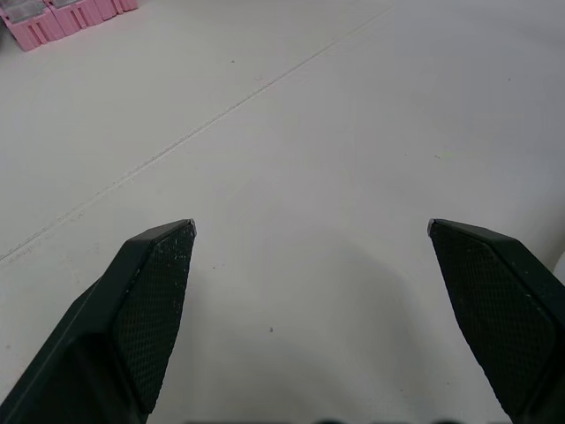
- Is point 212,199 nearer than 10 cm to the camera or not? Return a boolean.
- False
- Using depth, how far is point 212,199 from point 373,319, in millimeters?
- 92 mm
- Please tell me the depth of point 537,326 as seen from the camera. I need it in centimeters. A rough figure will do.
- 6 cm
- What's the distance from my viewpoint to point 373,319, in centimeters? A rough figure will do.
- 12 cm
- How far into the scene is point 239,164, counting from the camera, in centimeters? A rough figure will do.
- 18 cm
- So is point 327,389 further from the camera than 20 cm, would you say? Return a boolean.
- False
